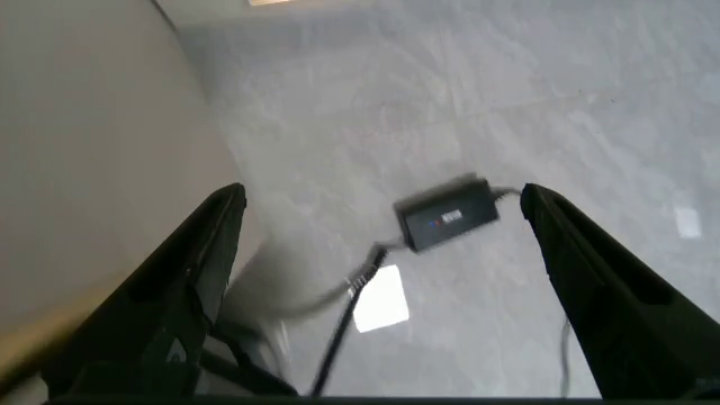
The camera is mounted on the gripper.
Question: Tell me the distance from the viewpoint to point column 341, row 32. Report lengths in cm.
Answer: 75.9 cm

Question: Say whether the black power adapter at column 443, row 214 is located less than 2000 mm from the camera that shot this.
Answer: yes

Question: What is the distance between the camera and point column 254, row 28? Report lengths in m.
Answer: 0.728 m

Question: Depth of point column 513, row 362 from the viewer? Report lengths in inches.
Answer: 35.0 in

